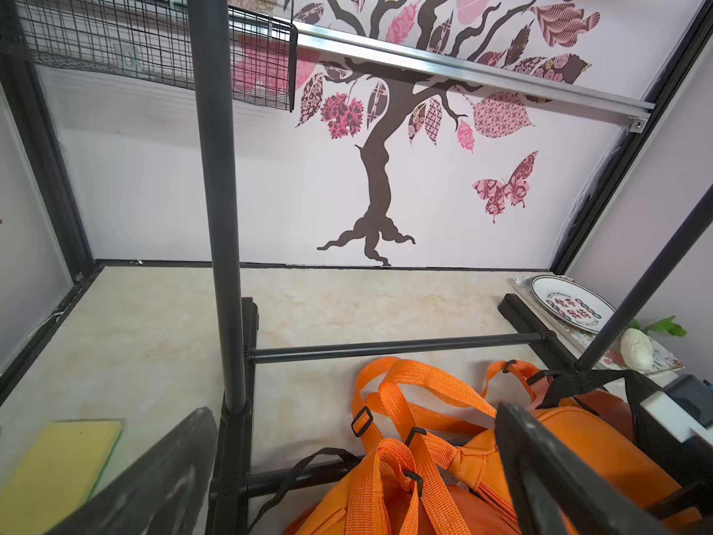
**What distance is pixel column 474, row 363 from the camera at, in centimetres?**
53.8

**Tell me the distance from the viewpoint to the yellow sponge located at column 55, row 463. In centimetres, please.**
29.9

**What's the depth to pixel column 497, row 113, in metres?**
0.650

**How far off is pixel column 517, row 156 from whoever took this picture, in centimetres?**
72.8

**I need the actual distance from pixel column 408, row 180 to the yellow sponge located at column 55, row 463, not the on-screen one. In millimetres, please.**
670

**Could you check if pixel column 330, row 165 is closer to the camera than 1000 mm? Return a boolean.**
true

